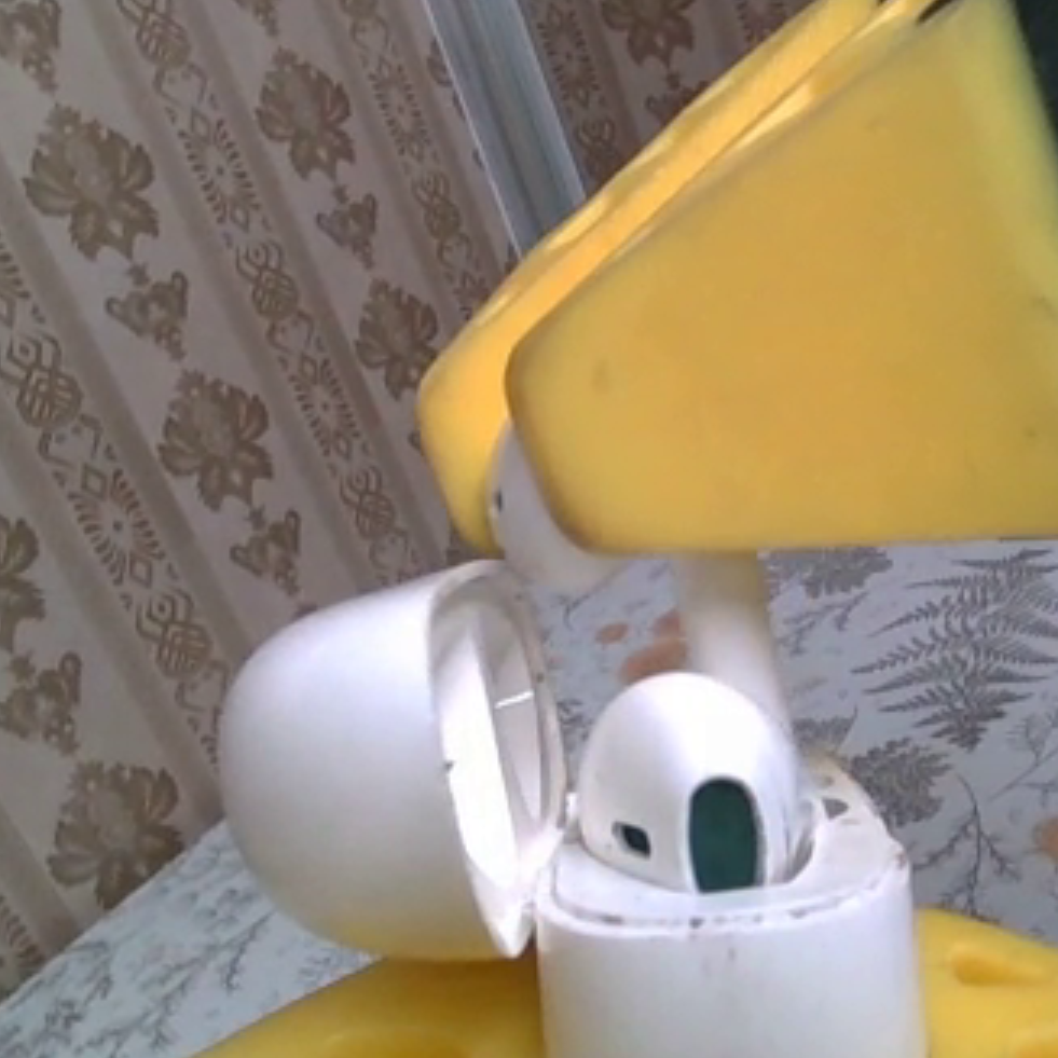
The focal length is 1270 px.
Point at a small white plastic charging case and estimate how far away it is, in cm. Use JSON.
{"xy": [393, 732], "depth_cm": 6.9}
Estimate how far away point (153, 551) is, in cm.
61.0
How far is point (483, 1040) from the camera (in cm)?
7.2
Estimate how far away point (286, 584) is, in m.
0.67
